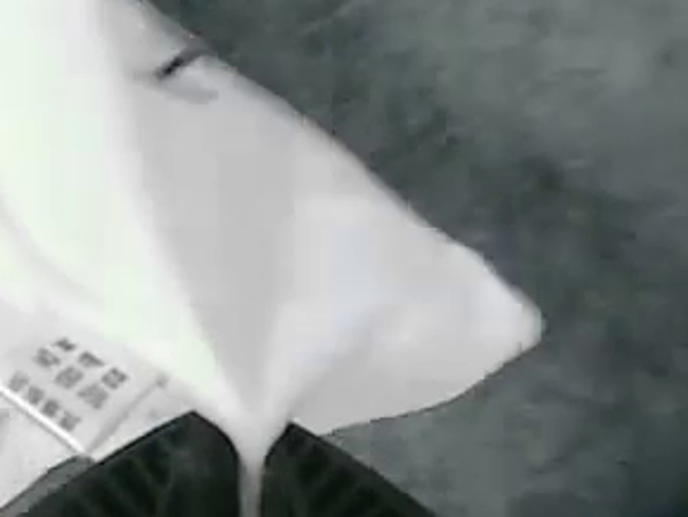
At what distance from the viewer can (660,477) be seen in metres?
0.299

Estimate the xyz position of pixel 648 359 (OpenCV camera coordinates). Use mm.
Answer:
(81, 27, 287)

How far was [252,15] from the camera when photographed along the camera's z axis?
242 millimetres

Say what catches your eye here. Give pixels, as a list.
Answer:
- small white sewn-in label [69,385]

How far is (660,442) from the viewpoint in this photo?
295 mm

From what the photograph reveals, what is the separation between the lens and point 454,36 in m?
0.253

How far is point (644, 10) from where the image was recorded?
0.261 metres

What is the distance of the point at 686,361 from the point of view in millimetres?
290

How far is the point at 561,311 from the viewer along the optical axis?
279 millimetres

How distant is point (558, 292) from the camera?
10.91 inches
